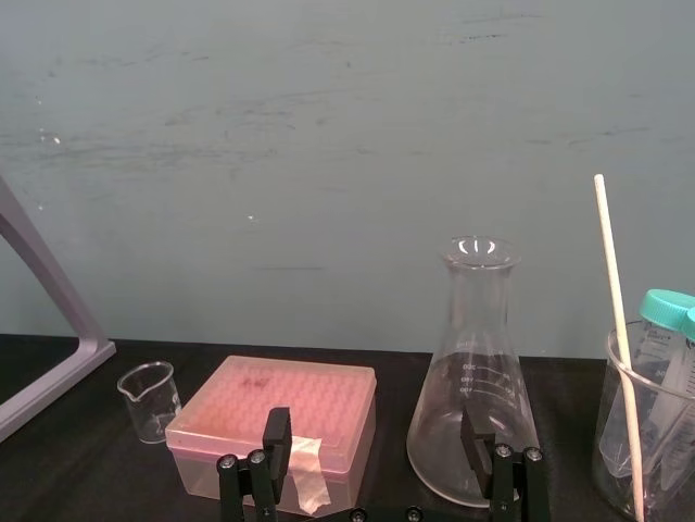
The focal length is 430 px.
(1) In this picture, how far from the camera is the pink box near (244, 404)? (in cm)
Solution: 27.9 cm
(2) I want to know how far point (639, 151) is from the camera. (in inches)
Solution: 20.8 in
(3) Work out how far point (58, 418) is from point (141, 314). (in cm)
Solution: 46.5 cm
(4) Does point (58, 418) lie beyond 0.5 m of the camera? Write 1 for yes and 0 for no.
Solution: 0
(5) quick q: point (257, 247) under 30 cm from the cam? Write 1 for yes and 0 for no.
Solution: 0
